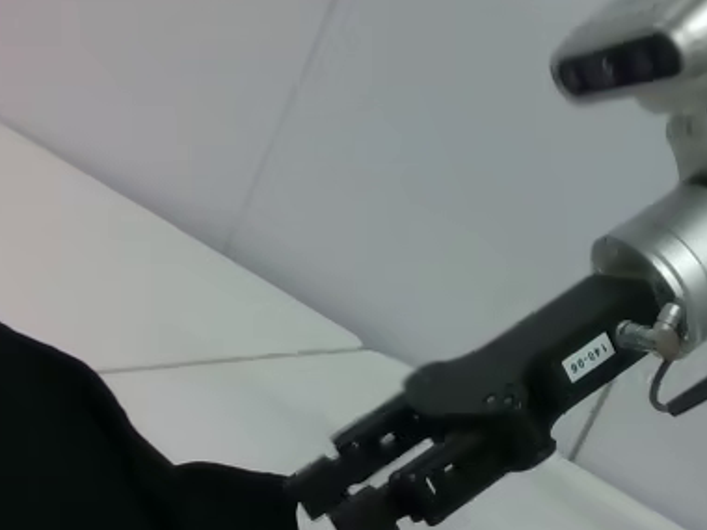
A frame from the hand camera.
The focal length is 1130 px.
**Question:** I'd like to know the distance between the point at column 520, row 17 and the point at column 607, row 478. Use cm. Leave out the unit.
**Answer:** 35.5

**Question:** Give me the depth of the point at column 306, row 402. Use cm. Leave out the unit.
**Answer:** 71.6

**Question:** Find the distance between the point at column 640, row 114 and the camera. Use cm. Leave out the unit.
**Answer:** 82.4

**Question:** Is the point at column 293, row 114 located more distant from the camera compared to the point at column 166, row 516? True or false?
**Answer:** true

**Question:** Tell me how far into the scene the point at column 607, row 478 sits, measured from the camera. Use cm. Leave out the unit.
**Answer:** 83.7

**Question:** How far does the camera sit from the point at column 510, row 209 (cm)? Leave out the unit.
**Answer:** 86.9

